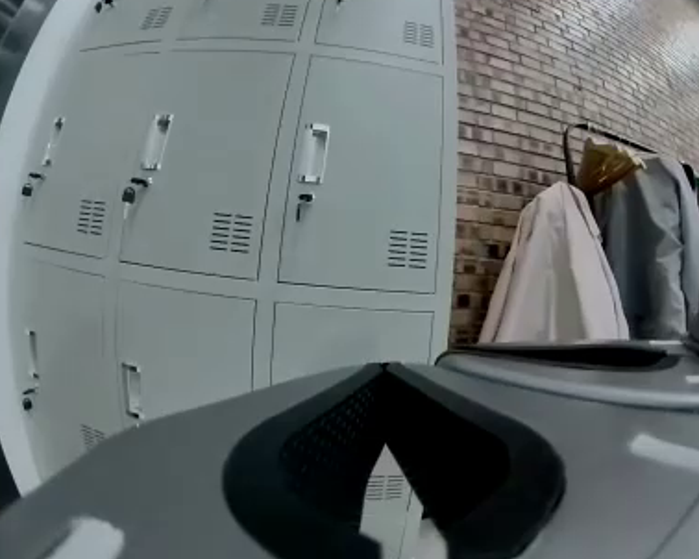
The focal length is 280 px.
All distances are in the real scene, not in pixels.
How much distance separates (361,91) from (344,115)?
0.194ft

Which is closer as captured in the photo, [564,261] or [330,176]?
[330,176]

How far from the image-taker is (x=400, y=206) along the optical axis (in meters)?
0.442

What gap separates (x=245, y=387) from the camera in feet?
1.460

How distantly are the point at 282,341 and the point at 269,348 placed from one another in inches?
0.97

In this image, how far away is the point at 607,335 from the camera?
0.508 metres

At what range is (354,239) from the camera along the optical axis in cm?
44.1

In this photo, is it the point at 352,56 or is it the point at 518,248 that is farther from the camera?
the point at 518,248

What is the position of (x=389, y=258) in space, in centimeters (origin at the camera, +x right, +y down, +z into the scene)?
(6.4, -3.4, 44.6)

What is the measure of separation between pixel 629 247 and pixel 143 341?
129.6cm

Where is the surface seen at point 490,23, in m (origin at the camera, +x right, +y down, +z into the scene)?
(0.610, -1.114, 0.817)

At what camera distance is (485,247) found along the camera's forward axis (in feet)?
2.911

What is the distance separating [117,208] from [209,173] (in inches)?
7.42

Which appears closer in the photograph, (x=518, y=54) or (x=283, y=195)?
(x=283, y=195)

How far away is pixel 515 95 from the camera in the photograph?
0.850 m

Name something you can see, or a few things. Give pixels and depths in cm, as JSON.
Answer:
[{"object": "lockers", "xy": [248, 174], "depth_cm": 42.5}]

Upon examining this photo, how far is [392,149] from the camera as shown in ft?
1.426

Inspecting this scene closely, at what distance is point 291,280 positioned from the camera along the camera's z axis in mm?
440
